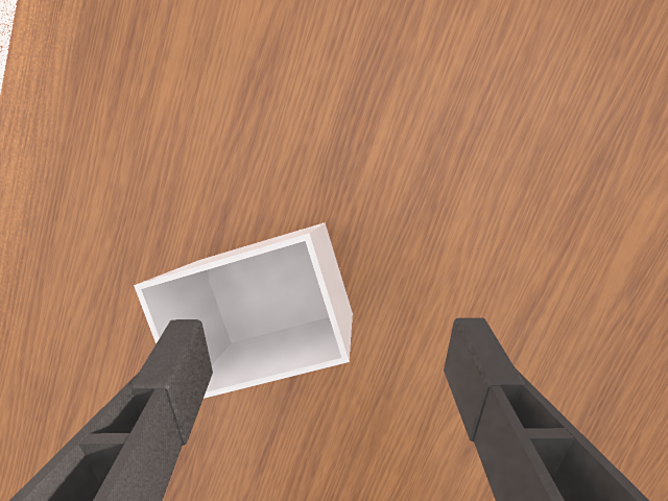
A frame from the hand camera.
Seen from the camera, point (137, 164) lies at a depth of 254 mm.
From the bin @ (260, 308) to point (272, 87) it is 155 mm.
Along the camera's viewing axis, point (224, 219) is 255 mm out.
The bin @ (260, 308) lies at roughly 260 mm from the camera.
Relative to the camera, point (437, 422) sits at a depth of 266 mm.
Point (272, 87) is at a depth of 239 mm.
